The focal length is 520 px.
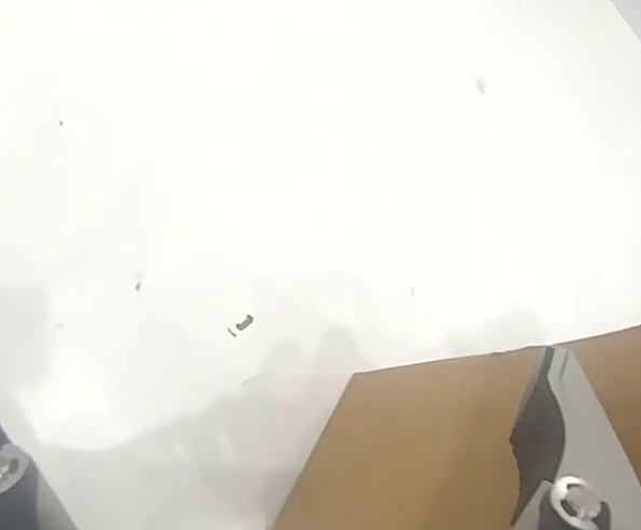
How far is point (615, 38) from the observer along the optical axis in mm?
412

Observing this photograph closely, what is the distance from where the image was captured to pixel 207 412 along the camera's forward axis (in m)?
0.191

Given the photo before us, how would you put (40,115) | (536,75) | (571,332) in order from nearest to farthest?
(40,115) → (571,332) → (536,75)

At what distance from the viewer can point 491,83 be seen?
324 mm

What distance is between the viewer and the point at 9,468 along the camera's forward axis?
7.4 centimetres

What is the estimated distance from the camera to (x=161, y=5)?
0.224 meters

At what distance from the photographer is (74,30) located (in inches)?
7.93

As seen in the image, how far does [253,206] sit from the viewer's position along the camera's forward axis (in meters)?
0.223

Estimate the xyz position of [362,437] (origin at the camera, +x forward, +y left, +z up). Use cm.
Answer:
(18.3, -1.5, -6.2)

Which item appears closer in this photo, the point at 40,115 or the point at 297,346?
the point at 40,115

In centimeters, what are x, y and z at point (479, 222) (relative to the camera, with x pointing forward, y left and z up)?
(29.2, -8.6, 2.2)

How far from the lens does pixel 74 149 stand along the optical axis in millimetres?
190

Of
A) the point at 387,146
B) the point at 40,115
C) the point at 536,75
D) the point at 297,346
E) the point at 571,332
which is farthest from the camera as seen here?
the point at 536,75

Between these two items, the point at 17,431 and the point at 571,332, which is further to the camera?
the point at 571,332

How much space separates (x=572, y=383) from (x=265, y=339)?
12.8 cm

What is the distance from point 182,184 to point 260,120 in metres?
0.050

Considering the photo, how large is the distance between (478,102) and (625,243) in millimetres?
147

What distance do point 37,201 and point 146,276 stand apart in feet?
0.149

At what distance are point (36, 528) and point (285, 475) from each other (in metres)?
0.143

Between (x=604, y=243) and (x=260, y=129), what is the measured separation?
9.61 inches

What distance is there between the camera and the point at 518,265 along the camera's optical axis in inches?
11.84

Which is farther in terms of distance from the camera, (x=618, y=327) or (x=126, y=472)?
(x=618, y=327)

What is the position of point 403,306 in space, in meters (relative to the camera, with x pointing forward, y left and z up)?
(0.251, -0.039, -0.020)
